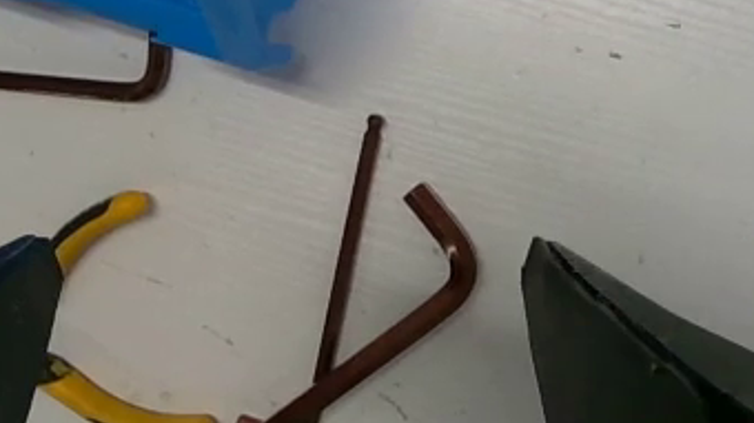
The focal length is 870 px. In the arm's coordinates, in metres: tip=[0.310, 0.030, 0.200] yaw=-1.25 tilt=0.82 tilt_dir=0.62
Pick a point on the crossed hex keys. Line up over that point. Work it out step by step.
Crossed hex keys: at (320, 386)
Spot straight below the gripper: (457, 154)
Error right in the picture ≈ -0.051 m
Error up in the picture ≈ -0.096 m
Picture right, in the arm's axes = (cos(yaw), sin(yaw)) = (cos(-1.25), sin(-1.25)) = (0.315, -0.949)
Picture up, in the arm's axes = (-sin(yaw), cos(yaw)) = (0.949, 0.315)
Move = error right × picture right + error up × picture up = -0.051 × (0.315, -0.949) + (-0.096) × (0.949, 0.315) = (-0.107, 0.018) m
Goal = tip + move = (0.310, 0.030) + (-0.107, 0.018) = (0.203, 0.048) m
Length of the move = √((-0.107)² + 0.018²) = 0.109 m
Lined up before the move (within 0.02 m)? 0.109 ≥ 0.02, so no
